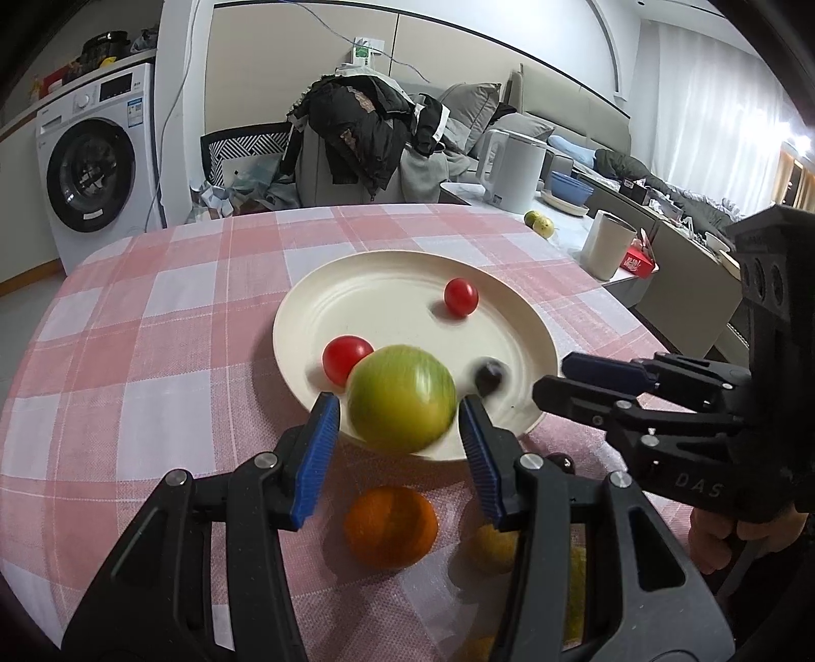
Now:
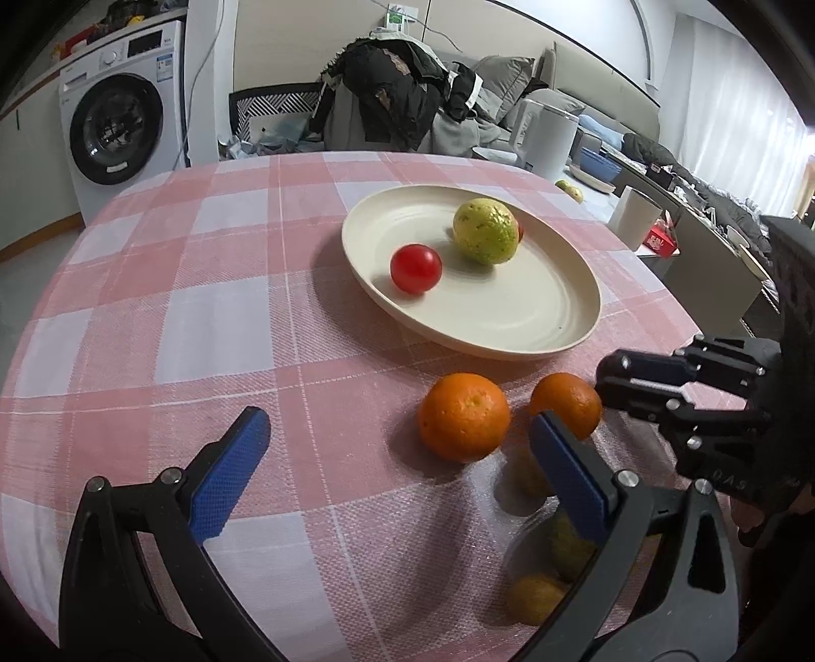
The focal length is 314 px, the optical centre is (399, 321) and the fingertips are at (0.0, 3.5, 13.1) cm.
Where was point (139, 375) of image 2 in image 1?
[103, 469]
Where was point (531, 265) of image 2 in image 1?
[484, 331]
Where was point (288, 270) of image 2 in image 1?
[229, 362]
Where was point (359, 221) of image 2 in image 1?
[295, 307]
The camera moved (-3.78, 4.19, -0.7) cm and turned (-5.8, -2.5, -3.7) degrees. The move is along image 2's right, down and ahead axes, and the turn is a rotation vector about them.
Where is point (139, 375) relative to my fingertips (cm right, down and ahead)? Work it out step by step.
Match in image 1: (103, 469)
Lens distortion: too large to triangulate
Depth: about 14.9 cm
Right of the camera: about -16.8 cm
Down from the camera: about 3.5 cm
From the fingertips = (right, down, depth) - fingertips = (-16.8, 3.5, 14.9) - (0.0, 3.5, 13.1) = (-16.8, 0.0, 1.8) cm
Is that point where the fingertips would close? no
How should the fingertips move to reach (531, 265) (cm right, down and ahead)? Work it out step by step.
Match in image 1: (484, 331)
Lens distortion: too large to triangulate
Depth: about 28.4 cm
Right of the camera: about 12.8 cm
Down from the camera: about -5.4 cm
From the fingertips = (right, down, depth) - fingertips = (12.8, -5.4, 28.4) - (0.0, 3.5, 13.1) = (12.8, -8.9, 15.3) cm
Is that point where the fingertips would close? no
